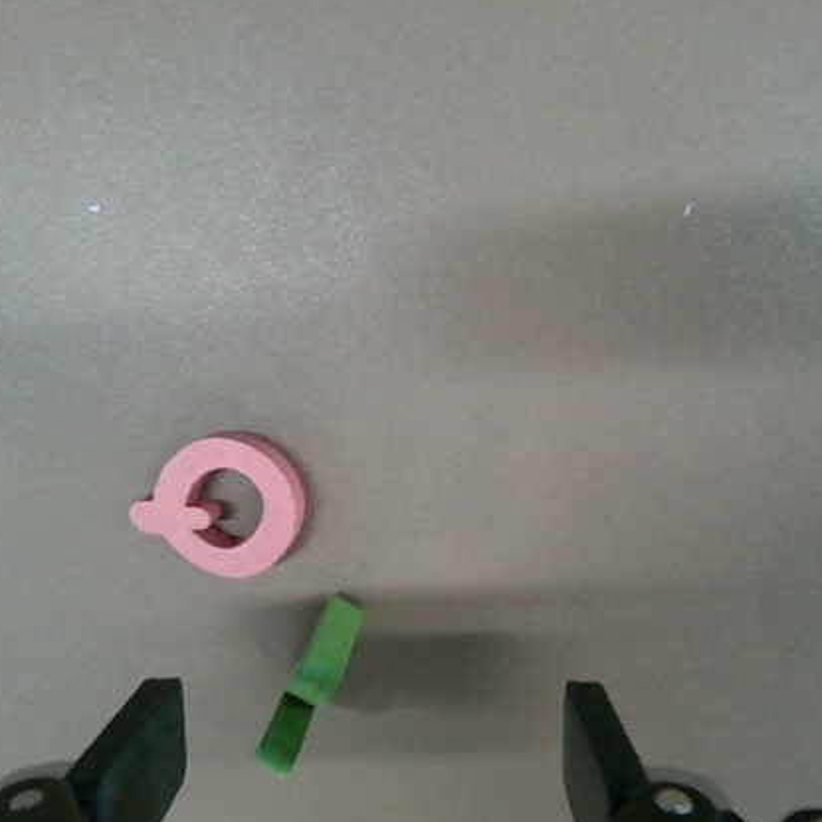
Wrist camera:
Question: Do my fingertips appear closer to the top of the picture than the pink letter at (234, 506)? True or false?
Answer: False.

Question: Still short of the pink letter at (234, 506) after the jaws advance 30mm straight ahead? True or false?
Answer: False.

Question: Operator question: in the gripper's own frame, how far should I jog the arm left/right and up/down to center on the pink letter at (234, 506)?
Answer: Left 33mm, then up 46mm.

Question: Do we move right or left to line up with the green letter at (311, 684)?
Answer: Left.

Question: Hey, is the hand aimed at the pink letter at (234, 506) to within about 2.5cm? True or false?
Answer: False.

